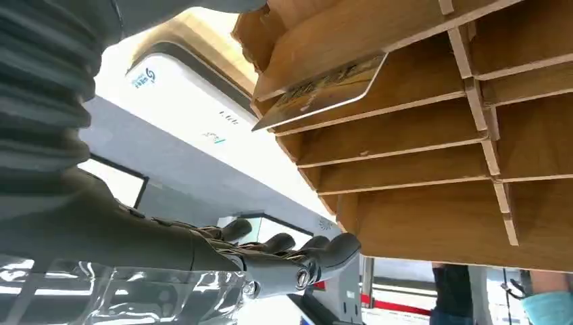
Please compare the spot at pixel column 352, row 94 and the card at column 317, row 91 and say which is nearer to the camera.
the spot at pixel column 352, row 94
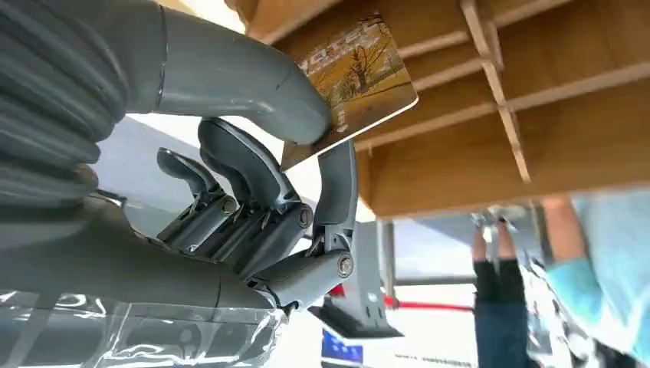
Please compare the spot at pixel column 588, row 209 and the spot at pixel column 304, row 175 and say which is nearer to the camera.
the spot at pixel column 304, row 175
